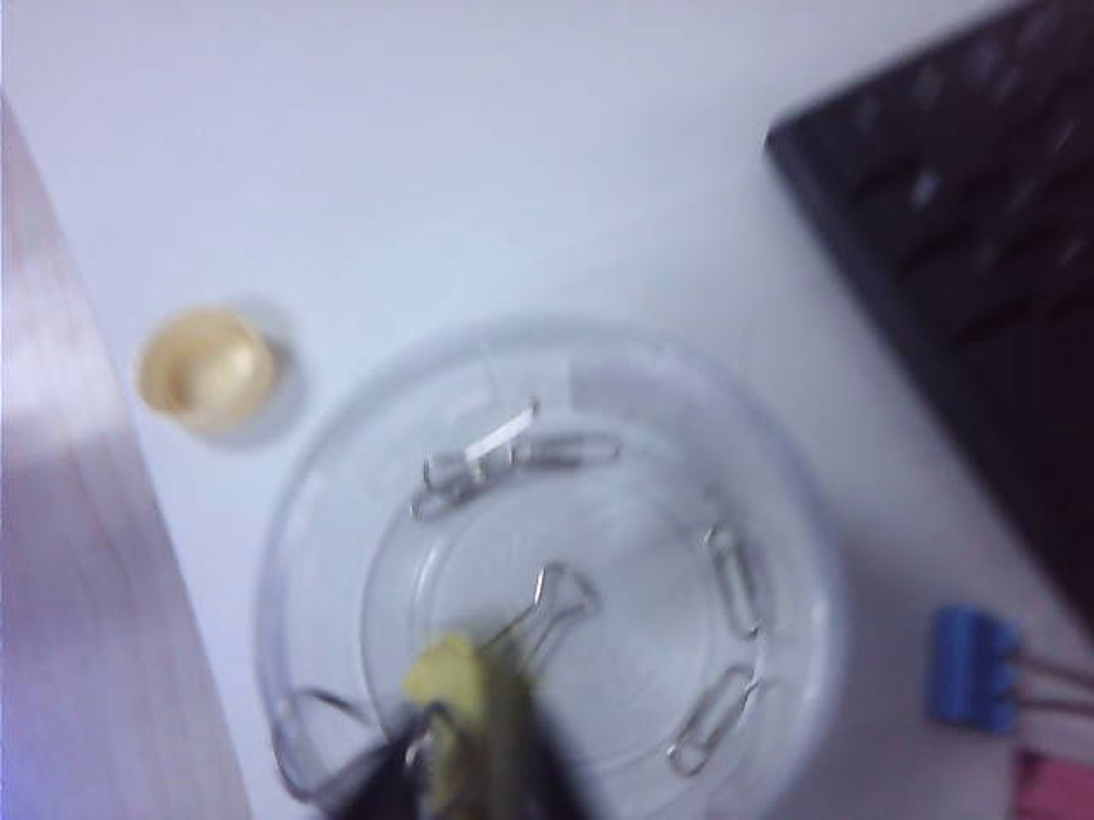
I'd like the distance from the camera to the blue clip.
17.6 cm
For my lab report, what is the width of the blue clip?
1.9 cm
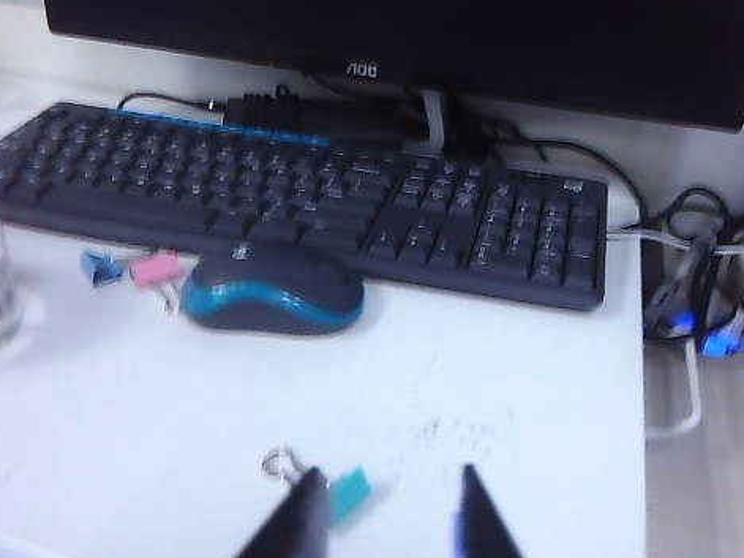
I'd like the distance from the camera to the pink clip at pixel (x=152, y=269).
42.4 cm
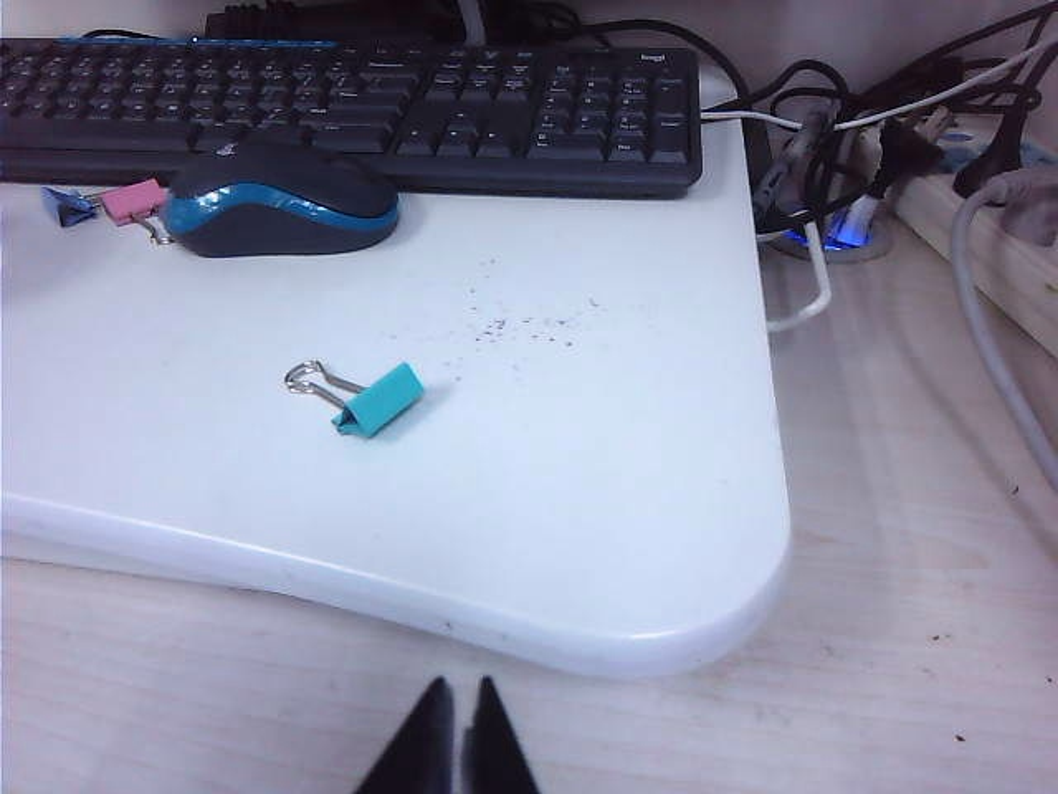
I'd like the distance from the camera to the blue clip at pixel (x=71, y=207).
34.8 cm
